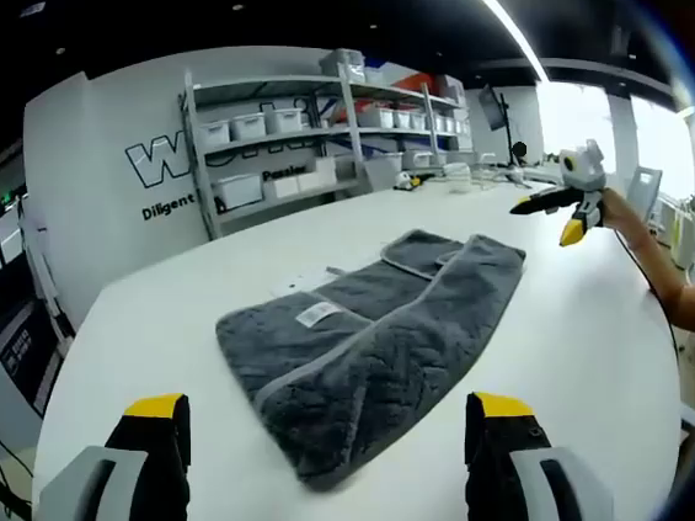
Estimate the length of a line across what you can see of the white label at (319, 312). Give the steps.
Actual size ≈ 5.0 cm
Opposite edges: (300, 322), (335, 304)
Apparent size = sqrt((335 - 300)^2 + (322 - 304)^2) = 39 px
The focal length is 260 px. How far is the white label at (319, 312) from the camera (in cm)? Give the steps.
Distance from the camera = focal length * actual size / apparent size = 260 * 5.0 / 39 = 33.3 cm
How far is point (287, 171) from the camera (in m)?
2.710
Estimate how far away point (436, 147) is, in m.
3.057
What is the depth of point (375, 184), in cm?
239.4
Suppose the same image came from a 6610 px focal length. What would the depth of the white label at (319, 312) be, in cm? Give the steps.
Distance from the camera = focal length * actual size / apparent size = 6610 * 5.0 / 39 = 847.4 cm
